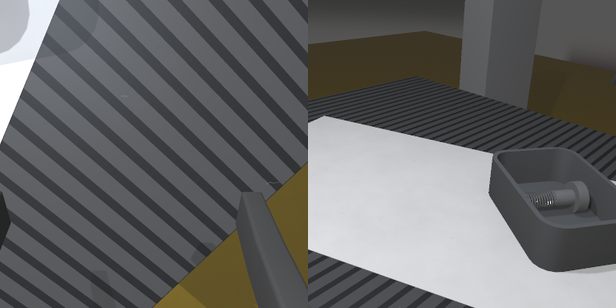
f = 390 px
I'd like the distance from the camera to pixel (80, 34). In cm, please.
24.2 cm
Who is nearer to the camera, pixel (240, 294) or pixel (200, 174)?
pixel (200, 174)
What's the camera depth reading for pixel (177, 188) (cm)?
28.0 cm
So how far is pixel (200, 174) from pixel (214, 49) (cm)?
8.7 cm
